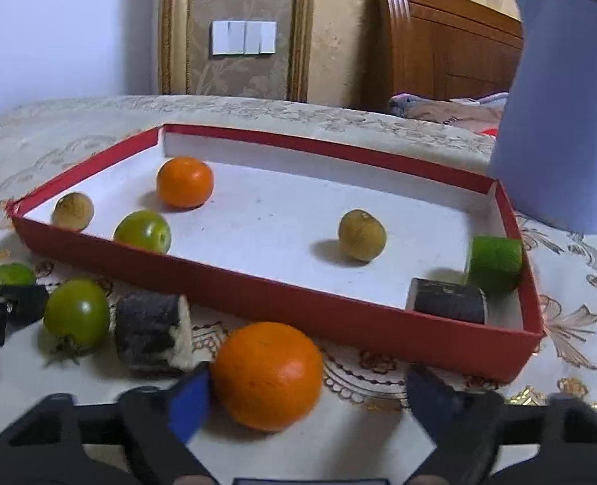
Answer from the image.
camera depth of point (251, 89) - 102.3 cm
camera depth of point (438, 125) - 59.0 cm
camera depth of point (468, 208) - 31.3 cm
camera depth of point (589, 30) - 24.8 cm
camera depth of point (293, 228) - 27.5 cm
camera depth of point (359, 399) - 16.0 cm
